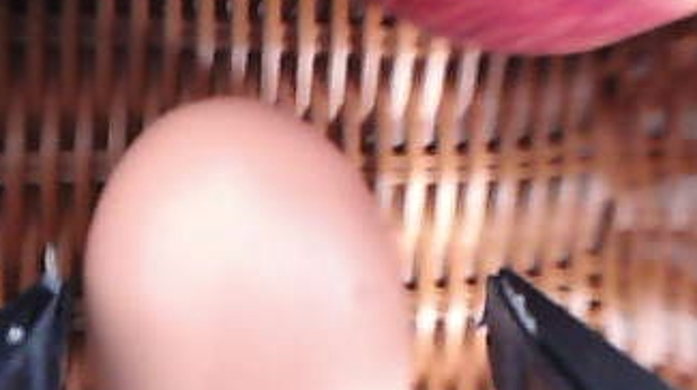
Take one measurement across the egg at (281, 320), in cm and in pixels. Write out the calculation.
Actual span ≈ 4.2 cm
Opposite edges: (91, 361), (403, 294)
Apparent span = √((403 − 91)² + (361 − 294)²) = 319 px
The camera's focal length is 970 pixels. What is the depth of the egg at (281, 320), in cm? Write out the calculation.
Depth = focal length × actual span ÷ apparent span = 970 × 4.2 ÷ 319 = 12.8 cm
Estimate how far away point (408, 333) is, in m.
0.128
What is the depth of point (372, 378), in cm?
12.1
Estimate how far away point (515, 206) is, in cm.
16.0
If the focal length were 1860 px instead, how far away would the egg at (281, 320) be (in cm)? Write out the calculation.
Depth = focal length × actual span ÷ apparent span = 1860 × 4.2 ÷ 319 = 24.5 cm
